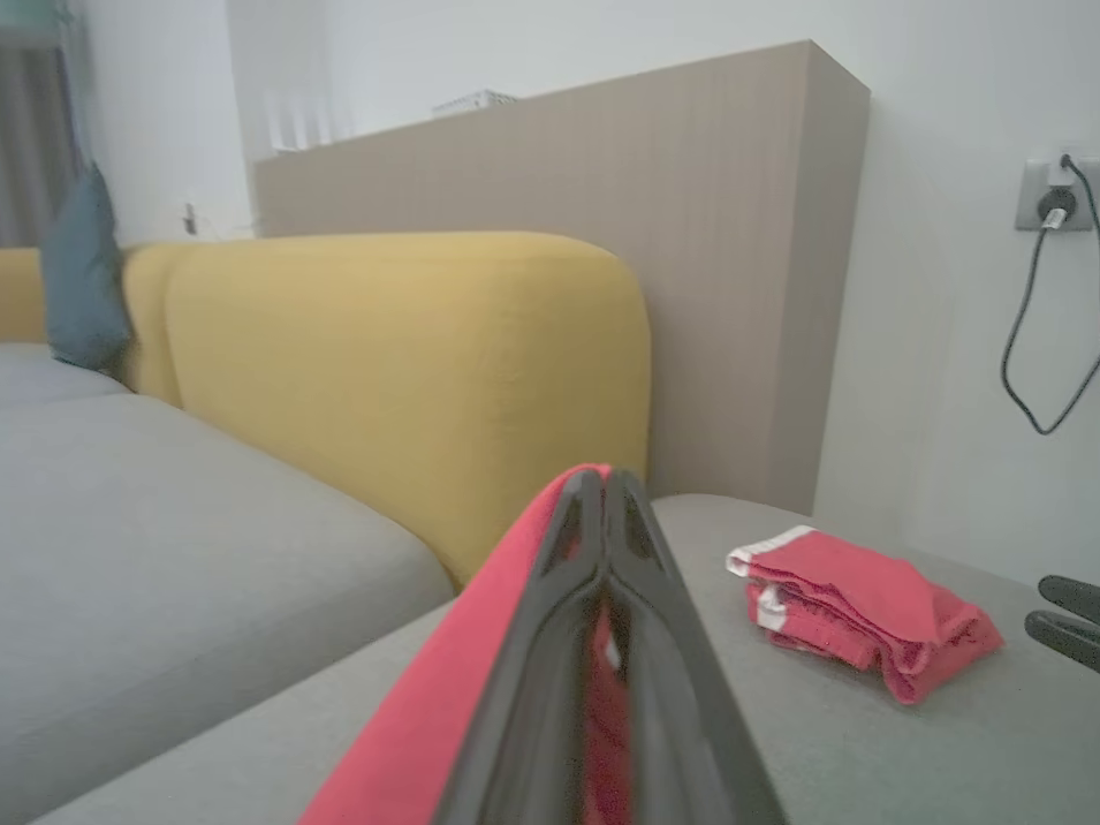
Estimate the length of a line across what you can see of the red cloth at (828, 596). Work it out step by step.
True size ≈ 18.0 cm
Opposite edges: (733, 552), (969, 662)
Size in the image = √((969 − 733)² + (662 − 552)²) = 260 px
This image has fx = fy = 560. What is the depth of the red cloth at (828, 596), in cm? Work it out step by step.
Distance from the camera = focal length × true size / size in the image = 560 × 18.0 / 260 = 38.8 cm
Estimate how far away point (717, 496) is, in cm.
75.5
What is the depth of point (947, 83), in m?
0.740
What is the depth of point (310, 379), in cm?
84.1
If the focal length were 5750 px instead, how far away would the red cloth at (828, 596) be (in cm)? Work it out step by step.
Distance from the camera = focal length × true size / size in the image = 5750 × 18.0 / 260 = 398.1 cm
